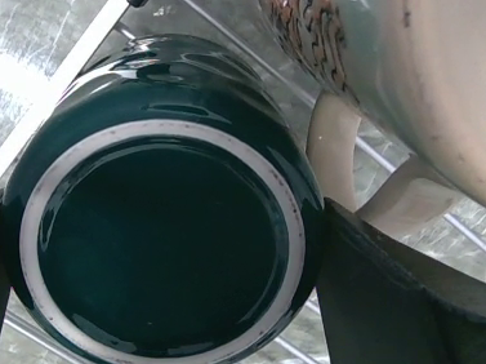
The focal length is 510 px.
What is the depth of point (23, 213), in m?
0.115
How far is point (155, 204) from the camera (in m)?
0.113
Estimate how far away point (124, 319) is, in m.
0.121
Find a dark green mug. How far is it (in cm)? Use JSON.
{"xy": [163, 203], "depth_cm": 11.3}
